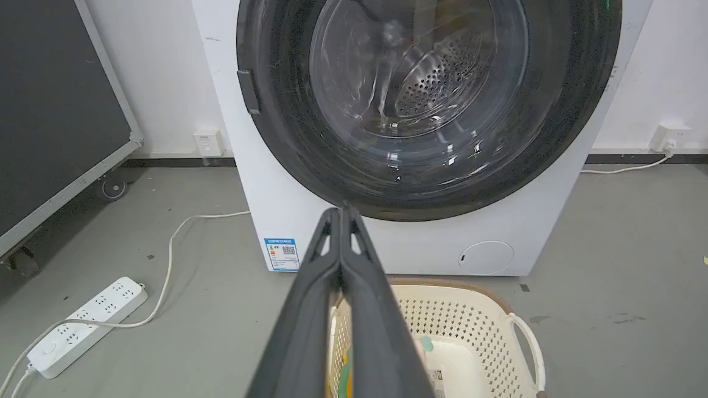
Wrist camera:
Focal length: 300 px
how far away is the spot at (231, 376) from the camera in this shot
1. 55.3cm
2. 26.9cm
1. 55.3cm
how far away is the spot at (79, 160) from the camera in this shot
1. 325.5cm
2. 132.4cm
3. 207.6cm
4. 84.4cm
4. 84.4cm
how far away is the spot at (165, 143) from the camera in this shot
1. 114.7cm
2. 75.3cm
1. 114.7cm
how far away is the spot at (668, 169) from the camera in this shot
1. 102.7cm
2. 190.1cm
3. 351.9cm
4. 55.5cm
1. 102.7cm
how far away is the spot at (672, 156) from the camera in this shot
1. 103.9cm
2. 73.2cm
1. 103.9cm
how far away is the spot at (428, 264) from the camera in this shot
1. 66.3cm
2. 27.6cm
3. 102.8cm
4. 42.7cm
1. 66.3cm
